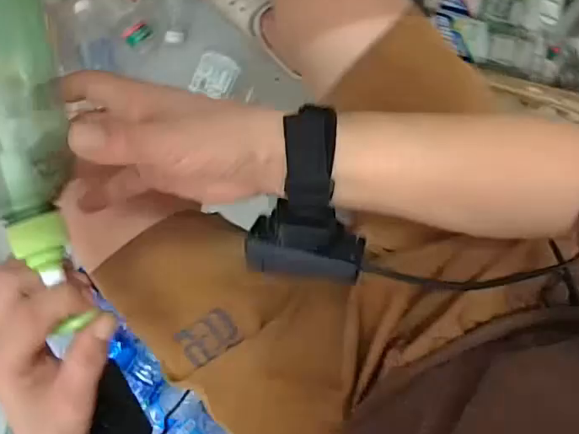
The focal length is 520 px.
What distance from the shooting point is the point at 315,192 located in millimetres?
289

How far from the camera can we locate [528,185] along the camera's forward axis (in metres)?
0.278

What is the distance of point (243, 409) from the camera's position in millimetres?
403

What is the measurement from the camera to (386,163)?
0.287 m

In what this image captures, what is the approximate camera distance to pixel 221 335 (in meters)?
0.406

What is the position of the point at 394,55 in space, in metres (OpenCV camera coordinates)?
(0.078, -0.119, 0.367)

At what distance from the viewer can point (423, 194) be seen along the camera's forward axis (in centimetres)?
28.7

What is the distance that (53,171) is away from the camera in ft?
0.865

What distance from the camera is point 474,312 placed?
382 mm

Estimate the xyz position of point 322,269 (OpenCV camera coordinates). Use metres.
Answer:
(0.019, 0.031, 0.304)

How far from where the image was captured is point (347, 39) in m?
0.365
